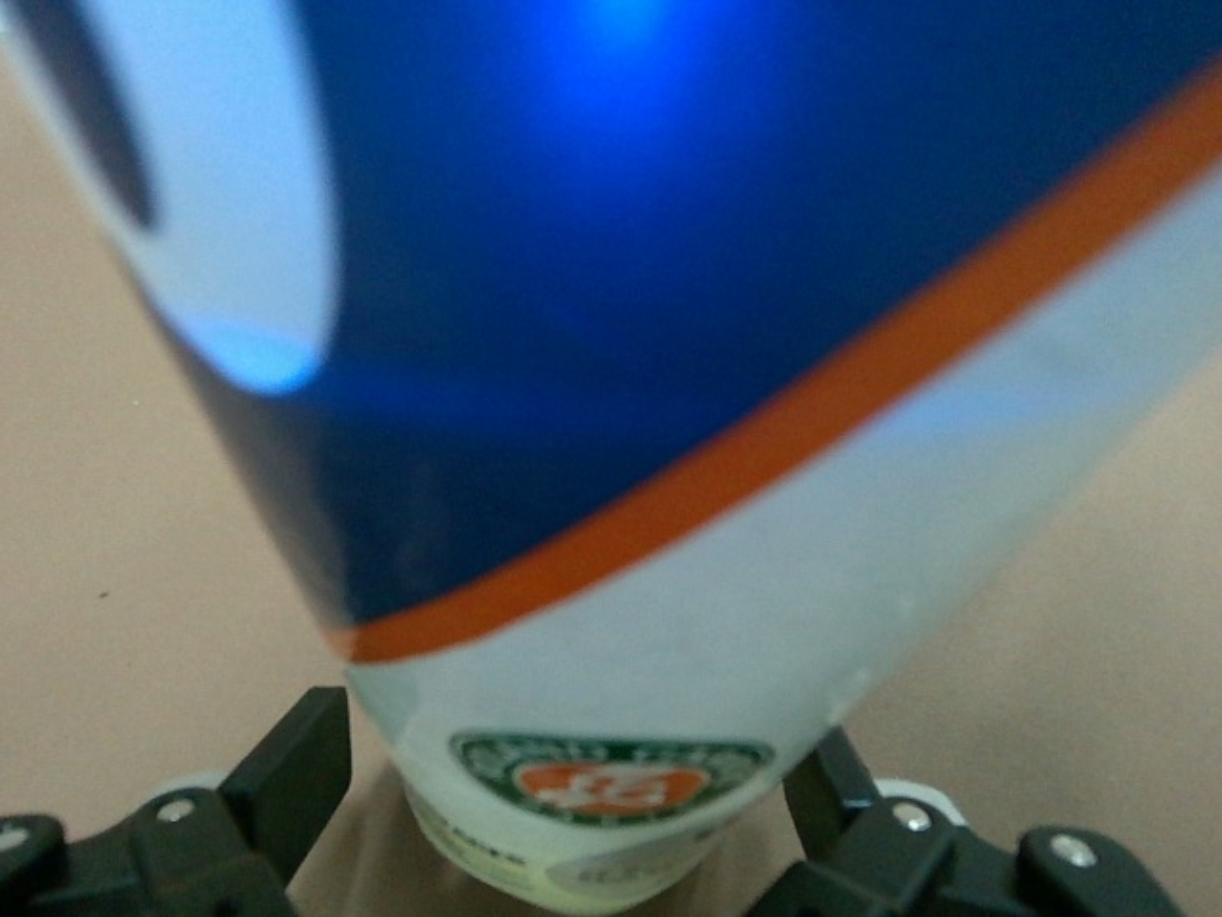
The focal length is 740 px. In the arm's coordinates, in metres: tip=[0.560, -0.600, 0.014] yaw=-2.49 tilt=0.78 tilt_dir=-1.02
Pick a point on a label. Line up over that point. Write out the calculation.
Label: at (575, 782)
Spot straight below the gripper: (570, 746)
Error right in the image ≈ 0.000 m
Error up in the image ≈ -0.023 m
Image right, in the arm's axes = (cos(yaw), sin(yaw)) = (cos(-2.49), sin(-2.49)) = (-0.795, -0.606)
Image up, in the arm's axes = (-sin(yaw), cos(yaw)) = (0.606, -0.795)
Move = error right * image right + error up * image up = 0.000 * (-0.795, -0.606) + (-0.023) * (0.606, -0.795) = (-0.014, 0.018) m
New position = tip + move = (0.560, -0.600) + (-0.014, 0.018) = (0.546, -0.582) m
Distance to move = sqrt((-0.014)^2 + 0.018^2) = 0.023 m
Already lined up (within 0.02 m)? 0.023 >= 0.02, so no
